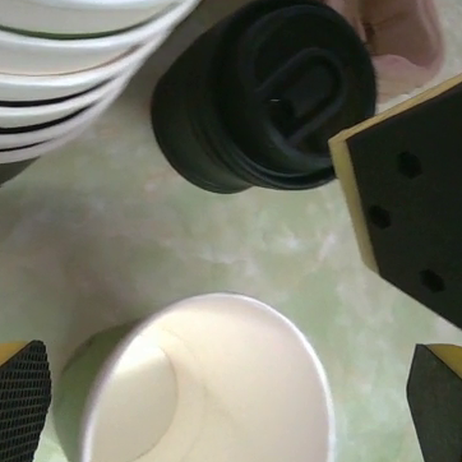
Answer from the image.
the cup at (206,393) depth from viewpoint:
24.6 centimetres
the cup at (206,393) lateral side vs the fingertips:
left
hand-cam up/down offset from the gripper axis to the cup at (206,393):
13.9 centimetres down
